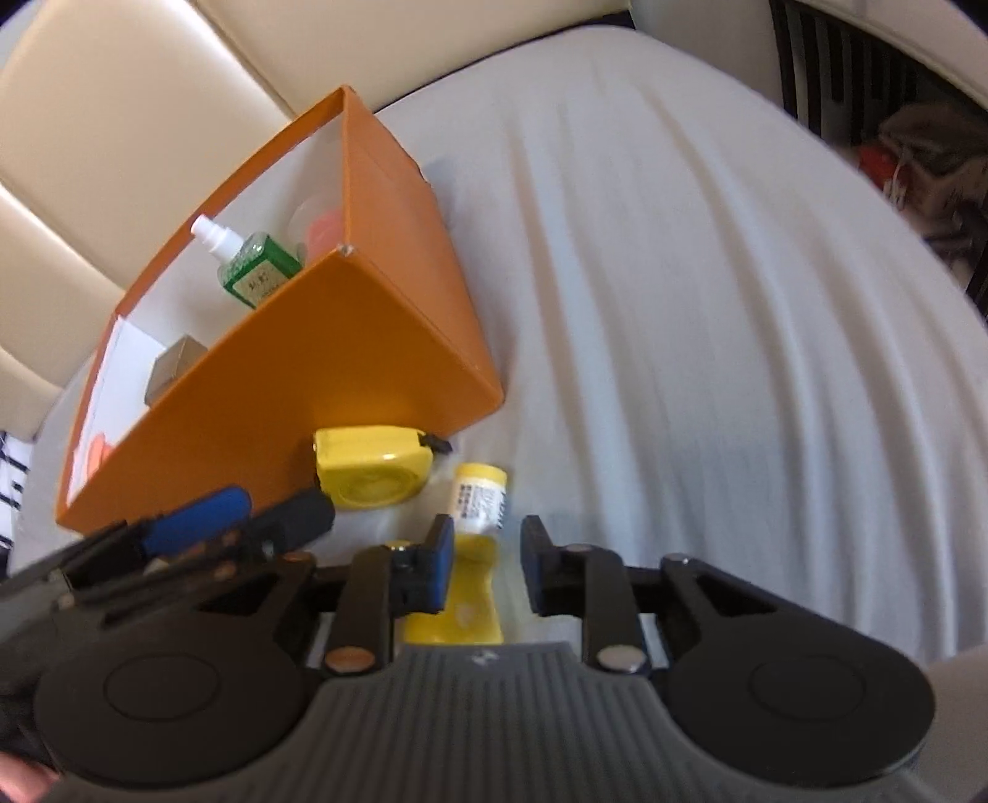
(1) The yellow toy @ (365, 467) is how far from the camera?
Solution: About 189 mm from the camera.
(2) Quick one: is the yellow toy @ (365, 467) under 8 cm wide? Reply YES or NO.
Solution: YES
